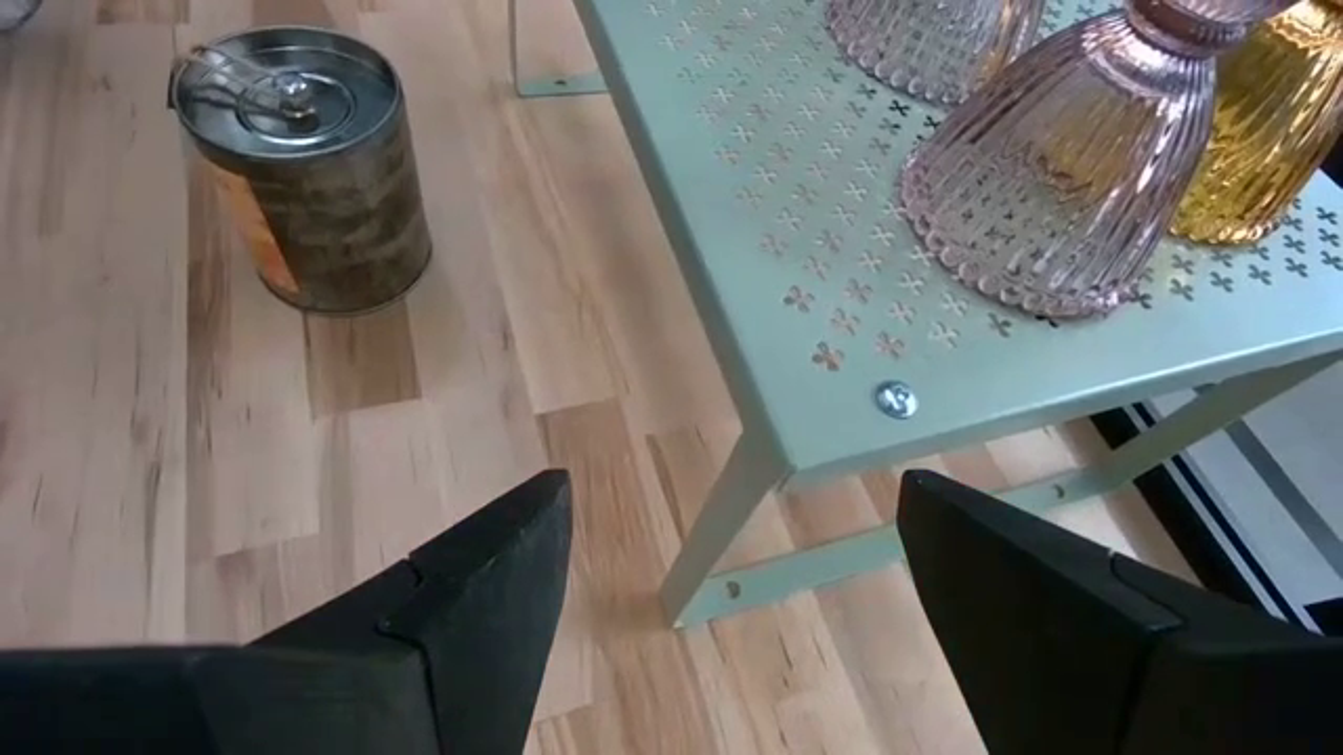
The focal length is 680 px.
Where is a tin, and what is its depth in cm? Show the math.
Location: (286, 97)
Opposite edges: (229, 209), (405, 115)
Size in the image = √((405 - 229)² + (209 - 115)²) = 200 px
Actual size ≈ 7.4 cm
Distance from the camera = focal length × actual size / size in the image = 680 × 7.4 / 200 = 25.2 cm
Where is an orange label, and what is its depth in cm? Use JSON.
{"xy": [236, 189], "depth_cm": 24.2}
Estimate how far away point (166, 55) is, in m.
0.36
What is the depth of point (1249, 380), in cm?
25.2
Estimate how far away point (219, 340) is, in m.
0.28
